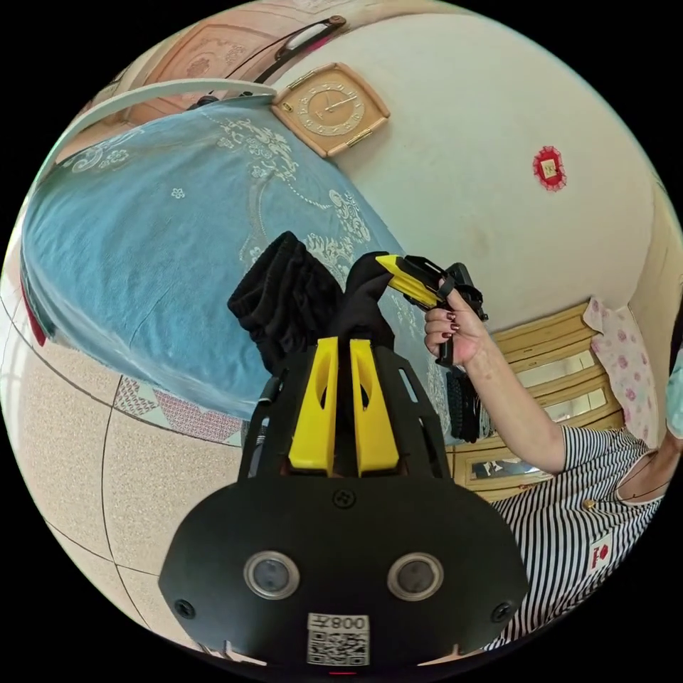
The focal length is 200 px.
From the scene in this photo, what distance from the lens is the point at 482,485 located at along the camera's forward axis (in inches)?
50.66

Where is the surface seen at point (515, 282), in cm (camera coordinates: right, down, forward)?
(132.3, -52.1, 116.0)

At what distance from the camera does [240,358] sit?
23.7 centimetres

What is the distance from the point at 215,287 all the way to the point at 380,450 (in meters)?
0.269

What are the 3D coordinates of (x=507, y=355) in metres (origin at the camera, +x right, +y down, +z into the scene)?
(1.582, 0.058, 1.562)

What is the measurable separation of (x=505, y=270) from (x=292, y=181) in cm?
147.7

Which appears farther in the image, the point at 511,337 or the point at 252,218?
the point at 511,337

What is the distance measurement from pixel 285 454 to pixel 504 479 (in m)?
2.135

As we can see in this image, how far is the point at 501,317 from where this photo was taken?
154.0cm

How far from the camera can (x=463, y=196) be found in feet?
2.494

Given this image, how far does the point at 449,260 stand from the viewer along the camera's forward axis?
113.8cm

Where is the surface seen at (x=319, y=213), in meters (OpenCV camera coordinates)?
(-0.072, -0.376, 0.480)

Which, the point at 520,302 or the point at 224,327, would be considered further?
the point at 520,302

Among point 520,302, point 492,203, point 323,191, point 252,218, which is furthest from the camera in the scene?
point 520,302

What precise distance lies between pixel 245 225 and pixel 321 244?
0.208m

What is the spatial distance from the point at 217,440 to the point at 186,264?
717mm

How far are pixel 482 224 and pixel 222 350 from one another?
1.366m

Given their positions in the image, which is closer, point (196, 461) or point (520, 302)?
point (196, 461)

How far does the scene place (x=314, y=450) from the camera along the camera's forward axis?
65 millimetres

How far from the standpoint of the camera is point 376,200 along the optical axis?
0.872m

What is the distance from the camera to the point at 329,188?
57.1 centimetres

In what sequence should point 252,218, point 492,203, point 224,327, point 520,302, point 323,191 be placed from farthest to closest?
1. point 520,302
2. point 492,203
3. point 323,191
4. point 252,218
5. point 224,327

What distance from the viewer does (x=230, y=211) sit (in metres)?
0.257
